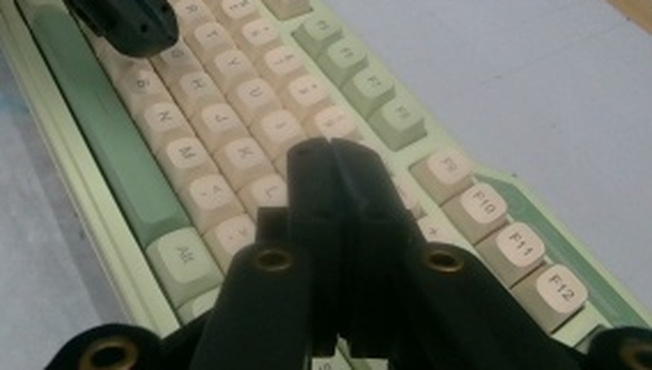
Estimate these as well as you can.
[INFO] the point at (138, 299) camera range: 6.1 inches
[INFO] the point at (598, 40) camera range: 13.7 inches
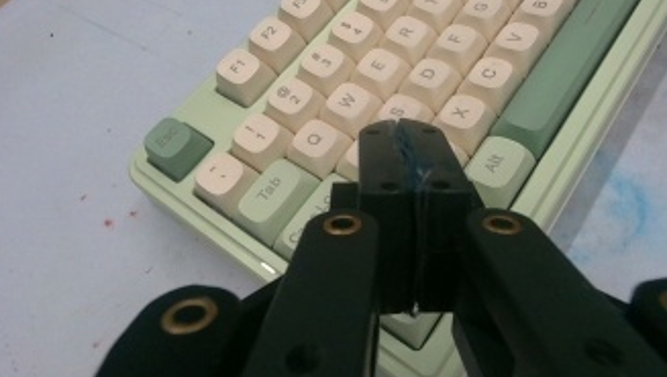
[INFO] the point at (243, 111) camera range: 6.8 inches
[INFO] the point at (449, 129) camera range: 5.6 inches
